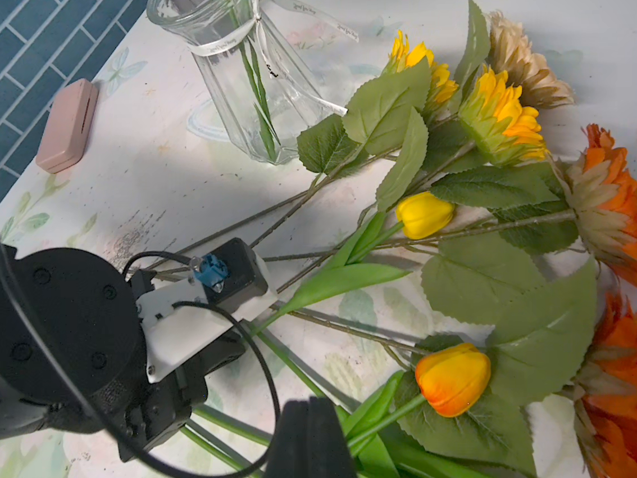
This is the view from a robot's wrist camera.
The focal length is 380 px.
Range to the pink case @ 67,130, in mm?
I'd estimate 583 mm.

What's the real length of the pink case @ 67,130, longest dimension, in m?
Approximately 0.156 m.

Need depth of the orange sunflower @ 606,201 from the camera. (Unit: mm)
I'd estimate 226 mm.

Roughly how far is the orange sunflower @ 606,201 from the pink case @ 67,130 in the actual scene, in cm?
Around 65.5 cm.

